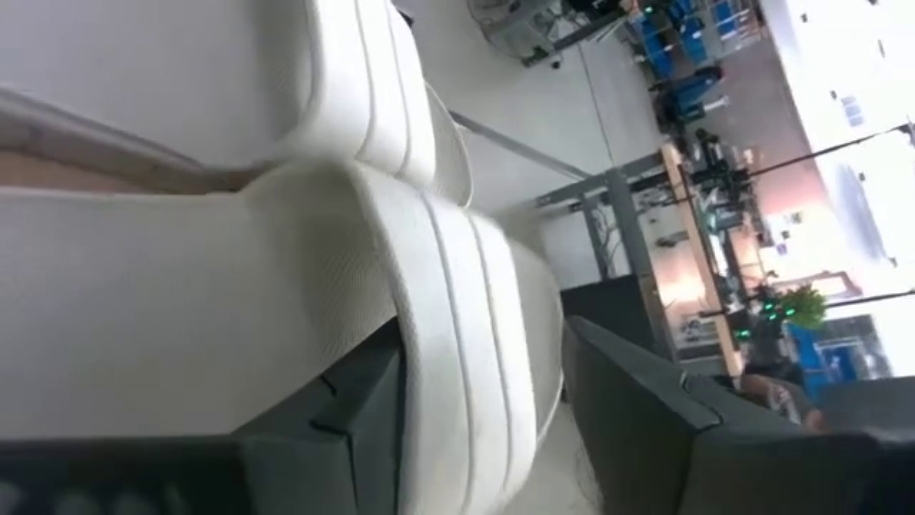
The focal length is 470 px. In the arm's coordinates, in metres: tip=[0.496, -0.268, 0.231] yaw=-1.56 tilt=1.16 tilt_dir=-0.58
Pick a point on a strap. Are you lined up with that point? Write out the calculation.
Strap: pixel (458, 329)
Spot straight below the gripper: (500, 333)
Gap right in the picture ≈ -0.017 m
Gap up in the picture ≈ -0.004 m
Picture right, in the arm's axes = (cos(yaw), sin(yaw)) = (cos(-1.56), sin(-1.56)) = (0.011, -1.000)
Picture up, in the arm's axes = (-sin(yaw), cos(yaw)) = (1.000, 0.011)
Move = gap right × picture right + gap up × picture up = -0.017 × (0.011, -1.000) + (-0.004) × (1.000, 0.011) = (-0.004, 0.017) m
New position = tip + move = (0.496, -0.268) + (-0.004, 0.017) = (0.492, -0.251) m
Length of the move = √((-0.004)² + 0.017²) = 0.017 m
Lined up (within 0.02 m)? 0.017 < 0.02, so yes
